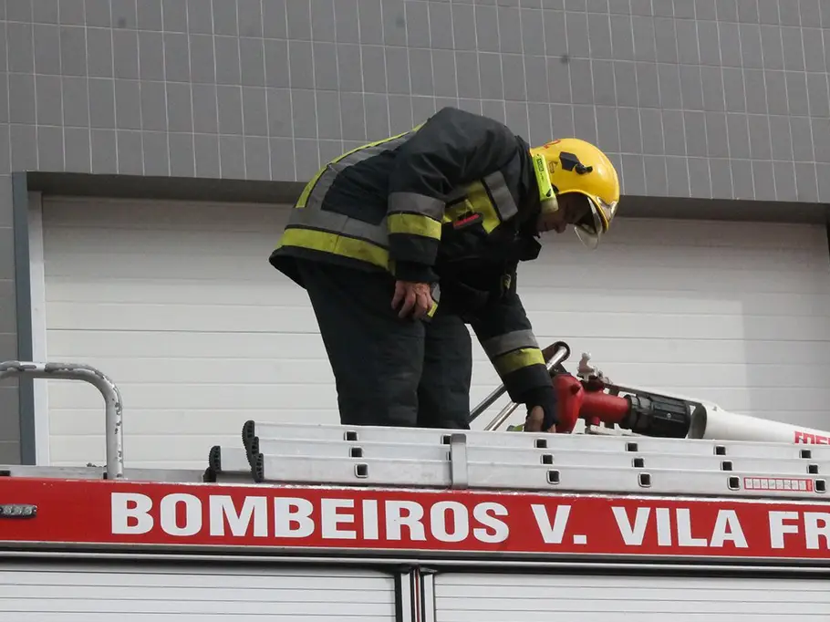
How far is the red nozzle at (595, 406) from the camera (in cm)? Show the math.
Opposite edges: (556, 402), (629, 402)
Real size ~ 28.3 cm
Size in pixels = 629 - 556 = 73 px
Focal length ~ 3600 px
Distance from the camera = focal length * real size / size in pixels = 3600 * 28.3 / 73 = 1395.6 cm
